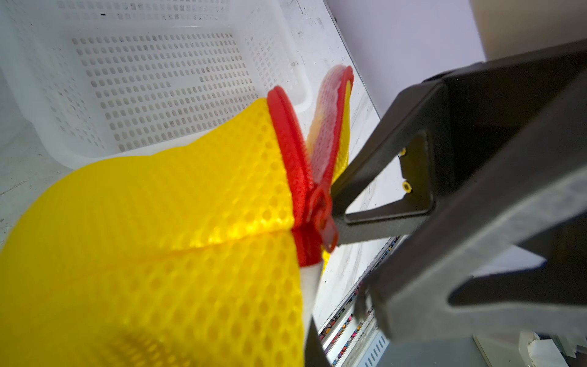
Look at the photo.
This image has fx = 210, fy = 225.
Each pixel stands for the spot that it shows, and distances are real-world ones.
> How long would a straight line from the spot at x=143, y=33 to the spot at x=369, y=154 be?
They're about 0.442 meters apart.
> How long would a straight line from the spot at x=361, y=323 to the spot at x=167, y=38 be?
They're about 0.658 meters apart.
> How long would a straight line from the spot at x=456, y=90 to the spot at x=114, y=151 be?
They're about 0.384 meters apart.
> Which is the more distant of the spot at x=361, y=323 and the spot at x=143, y=33?
Probably the spot at x=361, y=323.
> I'm checking: the spot at x=466, y=113 further than 0.05 meters from the camera?
yes
> I'd like the distance from the camera to the spot at x=369, y=154.
Maybe 0.086 meters.
